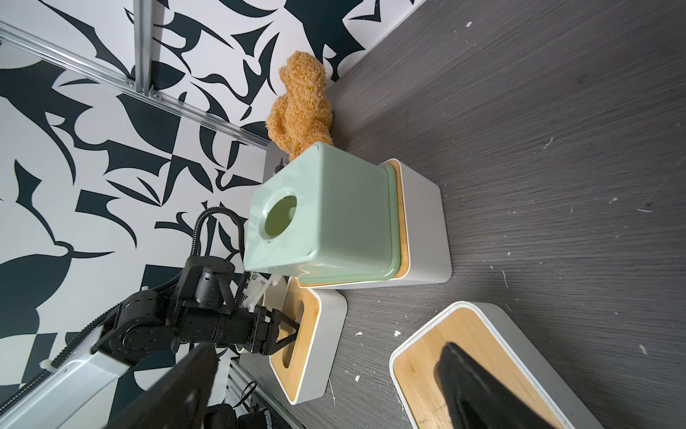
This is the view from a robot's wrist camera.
1. Could you tell me how far to the left or right the sage green box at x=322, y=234 is from the fingers (millimetres)? Roughly is fine. Number only. Use signs: + is left.
8
2. how far forward must the claw go to be level with the sage green box
In millimetres, please. Roughly is fine. Number only.
112
